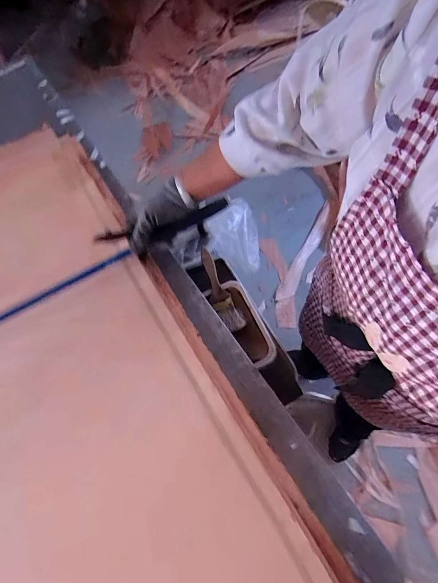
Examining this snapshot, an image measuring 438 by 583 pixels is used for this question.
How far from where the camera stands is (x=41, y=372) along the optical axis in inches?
17.96

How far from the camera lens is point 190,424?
0.448 meters

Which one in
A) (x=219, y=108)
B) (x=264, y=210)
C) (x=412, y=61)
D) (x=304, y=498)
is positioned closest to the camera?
(x=412, y=61)

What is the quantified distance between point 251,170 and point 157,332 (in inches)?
10.82

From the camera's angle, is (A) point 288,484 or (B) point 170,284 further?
(B) point 170,284

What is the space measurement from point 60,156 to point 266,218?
3.477 ft

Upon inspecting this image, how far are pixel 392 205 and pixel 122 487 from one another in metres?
0.470

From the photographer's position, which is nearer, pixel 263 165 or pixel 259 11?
pixel 263 165

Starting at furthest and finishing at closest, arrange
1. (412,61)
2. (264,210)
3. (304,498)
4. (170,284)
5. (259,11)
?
(259,11) → (264,210) → (170,284) → (304,498) → (412,61)

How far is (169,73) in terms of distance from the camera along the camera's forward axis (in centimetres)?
185.8

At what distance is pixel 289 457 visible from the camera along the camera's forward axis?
0.407 m

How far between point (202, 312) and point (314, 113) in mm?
314

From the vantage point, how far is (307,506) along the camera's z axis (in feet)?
1.248

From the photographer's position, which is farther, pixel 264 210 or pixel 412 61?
pixel 264 210

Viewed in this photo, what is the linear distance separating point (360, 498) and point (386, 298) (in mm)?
1109

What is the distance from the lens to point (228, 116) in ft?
5.953

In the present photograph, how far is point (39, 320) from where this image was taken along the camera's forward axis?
0.467 metres

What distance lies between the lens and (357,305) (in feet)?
0.888

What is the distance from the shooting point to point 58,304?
18.59 inches

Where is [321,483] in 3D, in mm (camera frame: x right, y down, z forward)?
(134, 251, 395)

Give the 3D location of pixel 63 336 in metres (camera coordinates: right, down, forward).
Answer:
(-0.239, 0.070, 0.467)

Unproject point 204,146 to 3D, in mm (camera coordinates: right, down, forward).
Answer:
(-83, -812, 1700)

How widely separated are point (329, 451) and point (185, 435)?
833 mm
